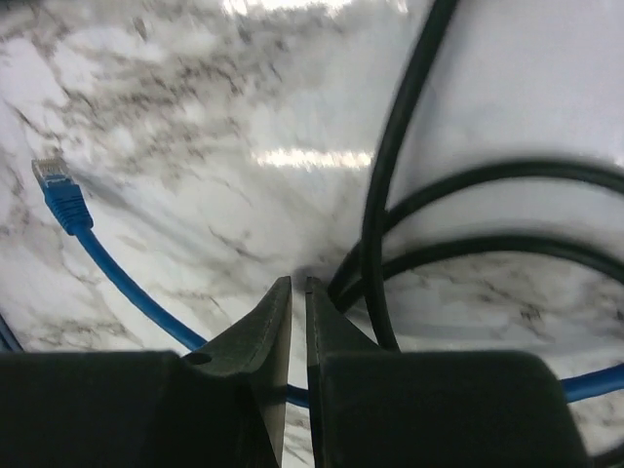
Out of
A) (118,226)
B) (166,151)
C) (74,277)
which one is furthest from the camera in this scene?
(74,277)

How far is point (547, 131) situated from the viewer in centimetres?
9.5

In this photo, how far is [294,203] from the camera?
0.14 m

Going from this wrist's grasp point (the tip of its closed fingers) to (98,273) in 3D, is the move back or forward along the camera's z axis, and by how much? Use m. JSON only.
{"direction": "forward", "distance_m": 0.066}

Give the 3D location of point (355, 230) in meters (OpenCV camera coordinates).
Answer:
(0.014, -0.002, 0.132)

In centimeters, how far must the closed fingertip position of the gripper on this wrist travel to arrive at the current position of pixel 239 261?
3.1

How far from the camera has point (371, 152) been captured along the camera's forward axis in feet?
0.38

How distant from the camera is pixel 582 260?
10.4cm

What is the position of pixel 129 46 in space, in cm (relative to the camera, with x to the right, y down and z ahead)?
(-6.5, -6.7, 13.4)

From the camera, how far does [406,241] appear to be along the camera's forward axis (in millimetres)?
126

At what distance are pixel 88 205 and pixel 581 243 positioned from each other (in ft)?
0.67

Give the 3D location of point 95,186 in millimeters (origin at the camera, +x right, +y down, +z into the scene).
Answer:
(-103, -23, 179)

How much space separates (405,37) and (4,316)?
14.38 inches

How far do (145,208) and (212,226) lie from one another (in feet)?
0.12

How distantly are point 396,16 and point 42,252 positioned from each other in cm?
23.9

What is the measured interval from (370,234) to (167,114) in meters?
0.09

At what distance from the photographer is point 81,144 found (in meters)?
0.17

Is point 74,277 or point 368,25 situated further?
point 74,277

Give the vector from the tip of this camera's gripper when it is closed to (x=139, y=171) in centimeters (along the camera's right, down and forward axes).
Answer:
(-6.8, -4.7, 1.2)

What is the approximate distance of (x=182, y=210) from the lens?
162 mm

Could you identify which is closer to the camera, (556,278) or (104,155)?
(556,278)

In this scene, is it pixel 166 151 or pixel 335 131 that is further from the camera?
pixel 166 151

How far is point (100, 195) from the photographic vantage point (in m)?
0.18

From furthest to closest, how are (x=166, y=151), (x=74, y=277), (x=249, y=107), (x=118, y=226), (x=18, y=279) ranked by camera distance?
(x=18, y=279), (x=74, y=277), (x=118, y=226), (x=166, y=151), (x=249, y=107)

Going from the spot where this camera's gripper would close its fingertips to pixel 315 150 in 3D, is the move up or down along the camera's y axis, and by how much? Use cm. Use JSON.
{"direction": "up", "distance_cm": 4.7}

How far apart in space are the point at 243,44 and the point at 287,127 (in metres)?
0.03

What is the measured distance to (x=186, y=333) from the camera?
0.509 feet
